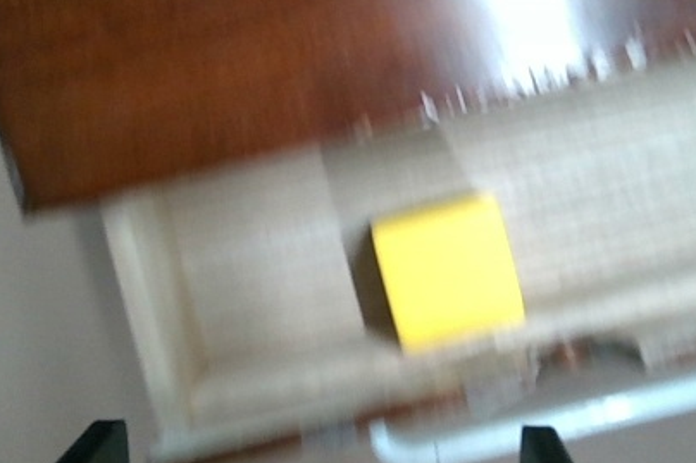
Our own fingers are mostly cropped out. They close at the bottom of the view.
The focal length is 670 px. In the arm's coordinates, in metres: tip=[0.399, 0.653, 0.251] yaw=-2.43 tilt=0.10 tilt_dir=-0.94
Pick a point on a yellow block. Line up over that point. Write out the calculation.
Yellow block: at (445, 255)
Going straight down, the gripper lands at: (345, 328)
Gap right in the image: about 0.038 m
Gap up in the image: about 0.037 m
Image right, in the arm's axes = (cos(yaw), sin(yaw)) = (cos(-2.43), sin(-2.43)) = (-0.757, -0.653)
Image up, in the arm's axes = (-sin(yaw), cos(yaw)) = (0.653, -0.757)
Move = gap right * image right + gap up * image up = 0.038 * (-0.757, -0.653) + 0.037 * (0.653, -0.757) = (-0.005, -0.053) m
Target = tip + move = (0.399, 0.653) + (-0.005, -0.053) = (0.394, 0.600) m
Distance to move = sqrt((-0.005)^2 + (-0.053)^2) = 0.053 m
Already lined up (within 0.02 m)? 0.053 >= 0.02, so no
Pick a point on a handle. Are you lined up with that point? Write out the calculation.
Handle: at (621, 398)
Going straight down, the gripper lands at: (345, 328)
Gap right in the image: about 0.115 m
Gap up in the image: about -0.026 m
Image right, in the arm's axes = (cos(yaw), sin(yaw)) = (cos(-2.43), sin(-2.43)) = (-0.757, -0.653)
Image up, in the arm's axes = (-sin(yaw), cos(yaw)) = (0.653, -0.757)
Move = gap right * image right + gap up * image up = 0.115 * (-0.757, -0.653) + (-0.026) * (0.653, -0.757) = (-0.104, -0.055) m
Target = tip + move = (0.399, 0.653) + (-0.104, -0.055) = (0.295, 0.598) m
Distance to move = sqrt((-0.104)^2 + (-0.055)^2) = 0.118 m
Lined up (within 0.02 m)? 0.118 >= 0.02, so no
